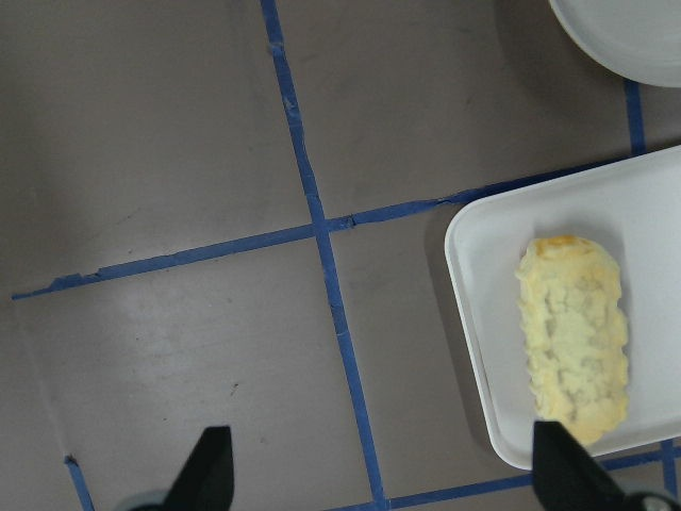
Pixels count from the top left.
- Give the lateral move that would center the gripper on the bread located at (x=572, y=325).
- Right: 145 mm.
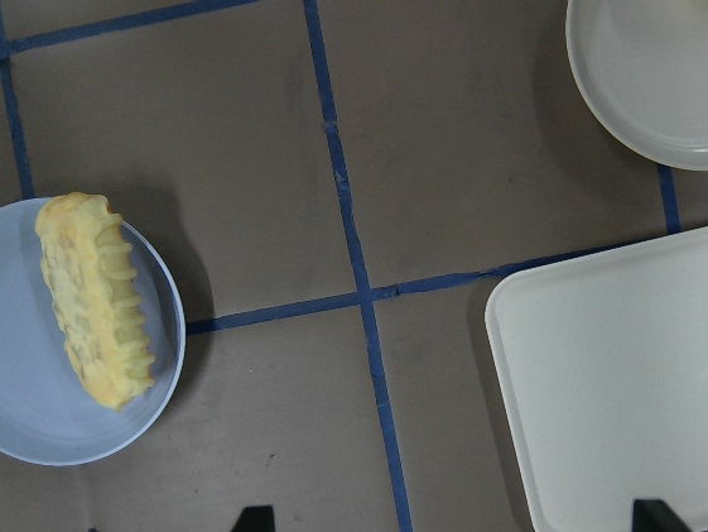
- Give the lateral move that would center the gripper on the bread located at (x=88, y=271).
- Left: 225 mm.
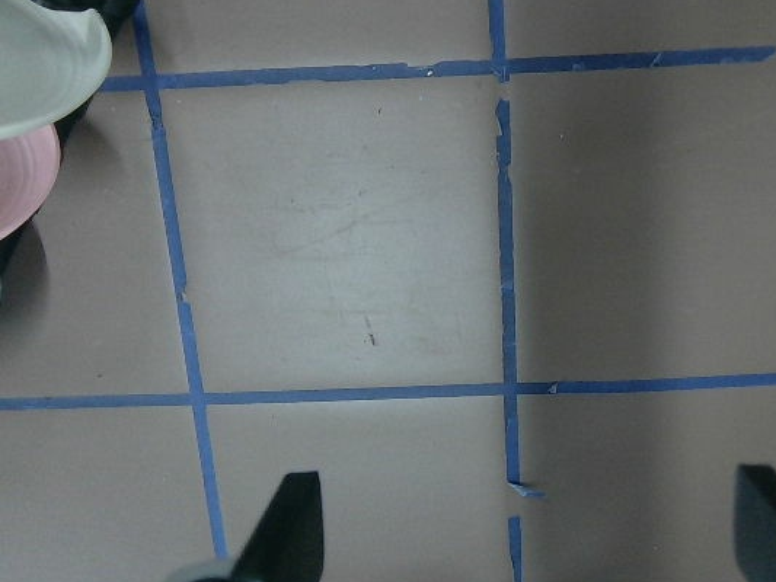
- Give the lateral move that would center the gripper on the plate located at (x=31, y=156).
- Left: 292 mm.
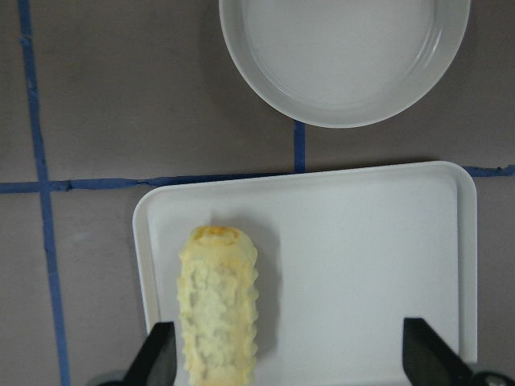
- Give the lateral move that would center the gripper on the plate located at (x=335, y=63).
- Right: 45 mm.
